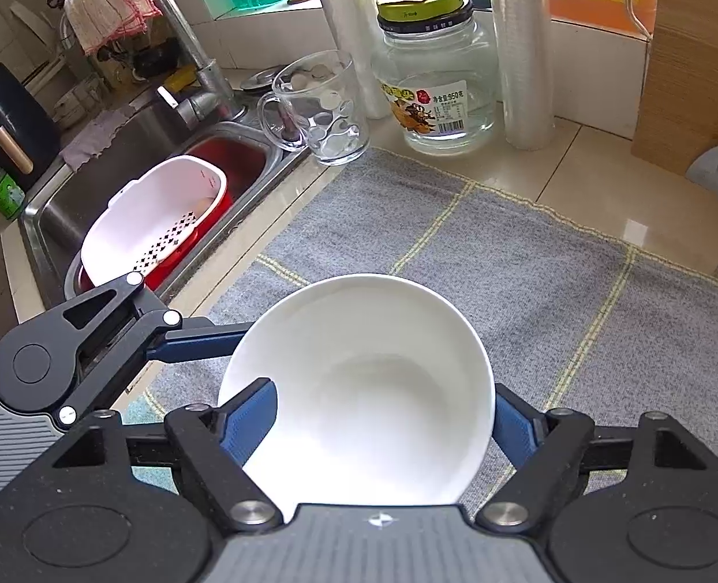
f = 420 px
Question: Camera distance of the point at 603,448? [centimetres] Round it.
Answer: 8 centimetres

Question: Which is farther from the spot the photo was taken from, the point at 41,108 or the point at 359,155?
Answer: The point at 41,108

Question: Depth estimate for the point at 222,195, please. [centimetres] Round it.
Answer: 45 centimetres

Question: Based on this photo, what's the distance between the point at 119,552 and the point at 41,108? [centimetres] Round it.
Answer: 115 centimetres

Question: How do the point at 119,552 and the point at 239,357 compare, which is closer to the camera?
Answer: The point at 119,552

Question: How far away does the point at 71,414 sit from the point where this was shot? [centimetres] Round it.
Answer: 13 centimetres

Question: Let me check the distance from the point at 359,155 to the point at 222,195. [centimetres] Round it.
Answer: 16 centimetres

